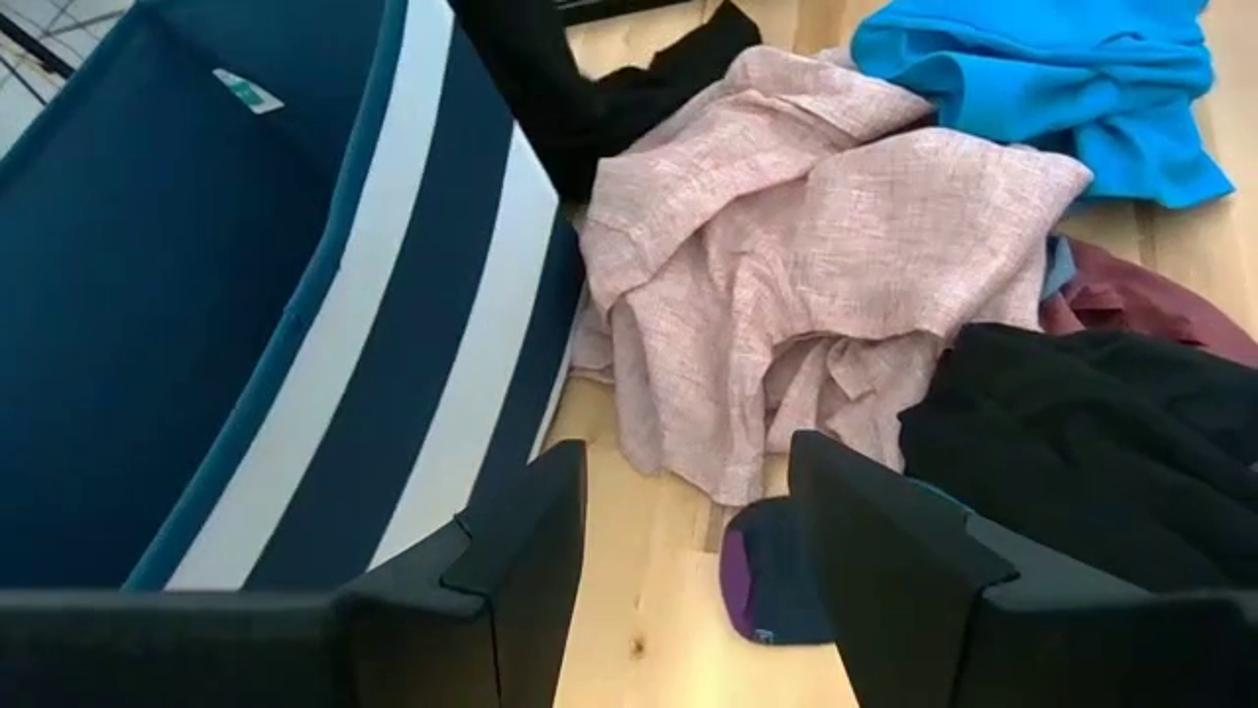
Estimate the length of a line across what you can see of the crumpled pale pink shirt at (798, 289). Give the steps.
Real size ≈ 26.8 cm
Opposite edges: (705, 491), (893, 87)
Size in pixels = √((893 − 705)² + (491 − 87)²) = 446 px
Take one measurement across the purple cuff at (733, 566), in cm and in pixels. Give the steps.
Real size ≈ 5.5 cm
Opposite edges: (730, 530), (739, 631)
Size in pixels = √((739 − 730)² + (631 − 530)²) = 101 px
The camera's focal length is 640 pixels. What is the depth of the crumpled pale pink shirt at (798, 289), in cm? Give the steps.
Distance = focal length × real size / size in pixels = 640 × 26.8 / 446 = 38.5 cm
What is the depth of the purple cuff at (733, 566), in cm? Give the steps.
Distance = focal length × real size / size in pixels = 640 × 5.5 / 101 = 34.9 cm
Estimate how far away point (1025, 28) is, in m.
0.376
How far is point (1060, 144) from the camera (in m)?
0.370
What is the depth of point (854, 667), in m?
0.084
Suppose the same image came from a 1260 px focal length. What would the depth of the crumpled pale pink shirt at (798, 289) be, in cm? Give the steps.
Distance = focal length × real size / size in pixels = 1260 × 26.8 / 446 = 75.7 cm
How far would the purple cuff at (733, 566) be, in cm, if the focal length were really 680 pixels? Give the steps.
Distance = focal length × real size / size in pixels = 680 × 5.5 / 101 = 37.0 cm
